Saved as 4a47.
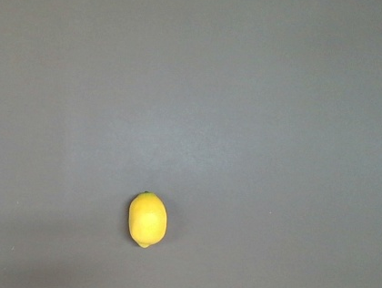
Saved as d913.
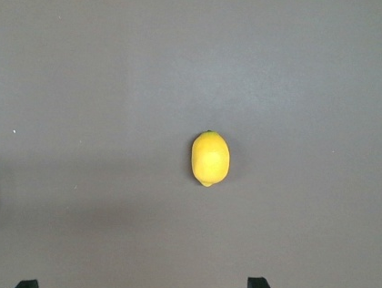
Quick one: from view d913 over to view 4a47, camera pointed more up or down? Up.
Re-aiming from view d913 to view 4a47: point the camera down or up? Up.
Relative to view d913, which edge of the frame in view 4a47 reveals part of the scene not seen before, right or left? Right.
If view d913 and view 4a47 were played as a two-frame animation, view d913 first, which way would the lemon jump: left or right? Left.
